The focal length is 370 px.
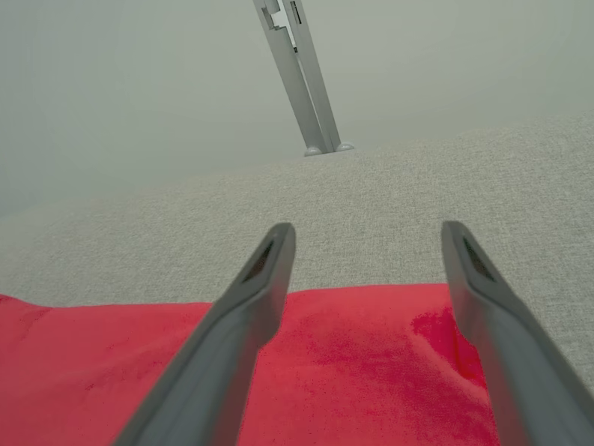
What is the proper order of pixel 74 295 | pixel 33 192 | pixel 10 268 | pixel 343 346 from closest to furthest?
pixel 343 346, pixel 74 295, pixel 10 268, pixel 33 192

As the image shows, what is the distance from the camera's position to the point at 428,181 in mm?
306

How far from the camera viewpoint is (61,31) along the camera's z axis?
74.5 centimetres

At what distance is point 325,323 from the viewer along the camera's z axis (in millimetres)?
200

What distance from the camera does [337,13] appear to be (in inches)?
23.06

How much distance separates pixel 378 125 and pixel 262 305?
2.170ft

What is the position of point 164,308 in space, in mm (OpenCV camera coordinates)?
(-90, 58, 273)

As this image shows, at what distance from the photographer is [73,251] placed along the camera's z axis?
409 mm

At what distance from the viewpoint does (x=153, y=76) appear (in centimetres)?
75.7

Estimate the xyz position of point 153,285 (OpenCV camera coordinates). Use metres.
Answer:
(-0.111, 0.049, 0.312)

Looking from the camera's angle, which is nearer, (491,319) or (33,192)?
(491,319)

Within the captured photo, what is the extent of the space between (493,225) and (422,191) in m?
0.07

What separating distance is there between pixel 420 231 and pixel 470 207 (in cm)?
4.5

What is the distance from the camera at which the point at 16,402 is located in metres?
0.24

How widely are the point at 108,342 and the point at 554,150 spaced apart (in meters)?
0.38

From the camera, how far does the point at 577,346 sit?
0.533 feet

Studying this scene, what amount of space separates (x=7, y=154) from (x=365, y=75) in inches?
35.77

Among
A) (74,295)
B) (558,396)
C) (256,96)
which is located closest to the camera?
(558,396)

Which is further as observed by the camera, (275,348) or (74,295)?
(74,295)

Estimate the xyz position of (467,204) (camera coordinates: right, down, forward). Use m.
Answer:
(0.130, -0.014, 0.266)

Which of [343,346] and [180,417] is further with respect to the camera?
[343,346]

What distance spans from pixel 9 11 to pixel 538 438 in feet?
3.30

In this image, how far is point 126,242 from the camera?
38.6 cm
